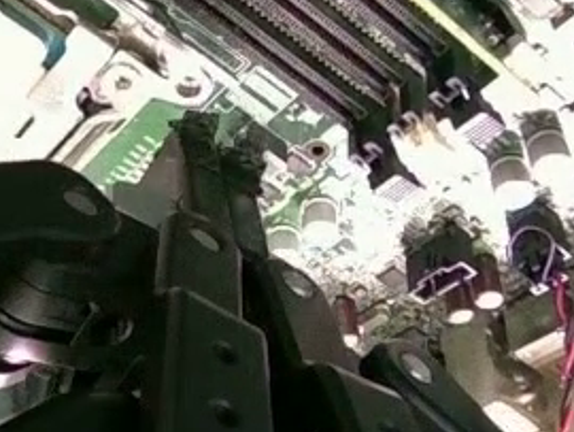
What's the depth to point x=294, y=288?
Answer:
roughly 4.9 inches
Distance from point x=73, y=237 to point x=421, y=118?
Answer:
roughly 3.3 inches
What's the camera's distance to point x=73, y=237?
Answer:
roughly 4.1 inches
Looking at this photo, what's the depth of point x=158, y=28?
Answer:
roughly 6.5 inches
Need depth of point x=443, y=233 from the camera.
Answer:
roughly 8.0 inches
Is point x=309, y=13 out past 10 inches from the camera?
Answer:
nope
